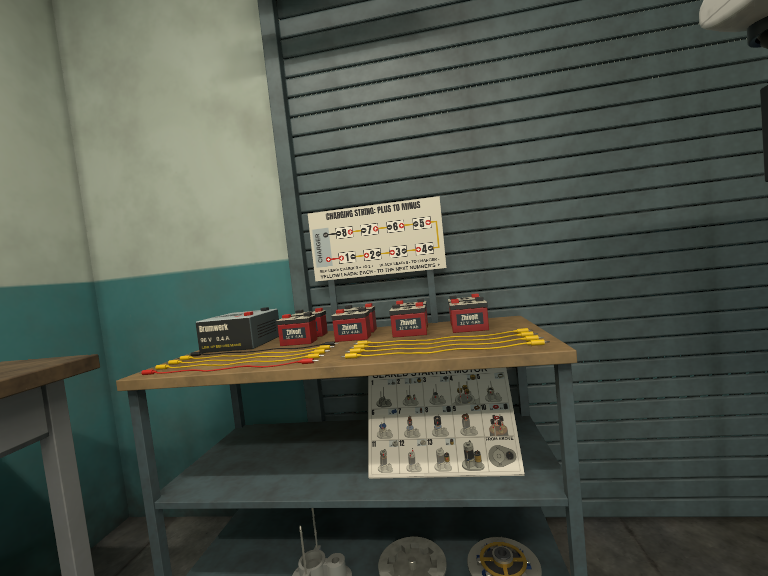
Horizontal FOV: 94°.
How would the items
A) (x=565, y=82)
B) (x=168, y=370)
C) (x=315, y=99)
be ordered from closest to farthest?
(x=168, y=370) → (x=565, y=82) → (x=315, y=99)

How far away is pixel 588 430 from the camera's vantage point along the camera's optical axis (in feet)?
4.401

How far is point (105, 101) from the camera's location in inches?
60.77

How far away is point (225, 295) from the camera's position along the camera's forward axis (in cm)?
152.8

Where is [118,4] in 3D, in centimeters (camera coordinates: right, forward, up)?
(-110.8, 150.4, 118.3)

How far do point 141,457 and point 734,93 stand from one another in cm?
216.0

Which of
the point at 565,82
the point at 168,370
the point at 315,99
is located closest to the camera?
the point at 168,370

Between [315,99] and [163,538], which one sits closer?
[163,538]

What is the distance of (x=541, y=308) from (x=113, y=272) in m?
1.806

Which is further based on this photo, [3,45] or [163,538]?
[3,45]

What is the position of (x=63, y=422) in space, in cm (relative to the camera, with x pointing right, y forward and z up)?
(-79.4, 89.3, -33.3)

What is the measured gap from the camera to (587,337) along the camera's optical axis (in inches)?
51.93

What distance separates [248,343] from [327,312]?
348 mm

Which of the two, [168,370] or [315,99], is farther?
[315,99]

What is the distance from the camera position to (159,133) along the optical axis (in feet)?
4.983

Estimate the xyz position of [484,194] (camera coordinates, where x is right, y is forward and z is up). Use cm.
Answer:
(37.2, 133.5, 34.6)

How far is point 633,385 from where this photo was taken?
4.292ft

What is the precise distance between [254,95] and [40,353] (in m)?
1.293

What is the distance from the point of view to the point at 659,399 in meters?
1.303

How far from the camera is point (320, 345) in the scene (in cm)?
114.7

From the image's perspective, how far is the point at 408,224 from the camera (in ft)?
4.347

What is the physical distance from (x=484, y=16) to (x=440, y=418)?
1.389 m

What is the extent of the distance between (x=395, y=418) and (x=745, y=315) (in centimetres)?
125.8
